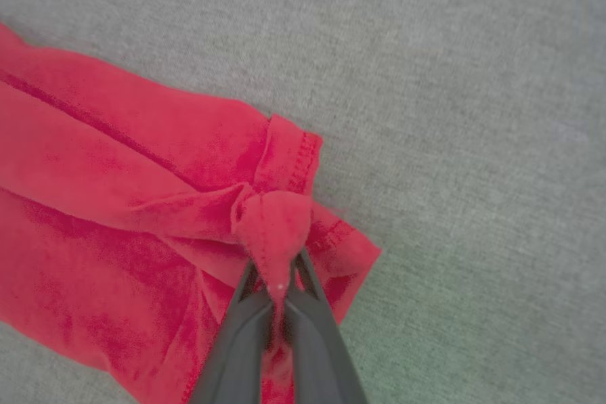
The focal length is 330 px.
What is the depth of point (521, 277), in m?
0.122
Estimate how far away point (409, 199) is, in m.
0.132
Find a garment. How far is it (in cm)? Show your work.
Pixel: (40, 170)
Edge pixels: (31, 337), (125, 71)
Span in the image = √((125 − 31)² + (337 − 71)²) = 282 px
True span ≈ 12.1 cm
Distance = focal length × true span / span in the image = 330 × 12.1 / 282 = 14.2 cm
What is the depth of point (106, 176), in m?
0.128
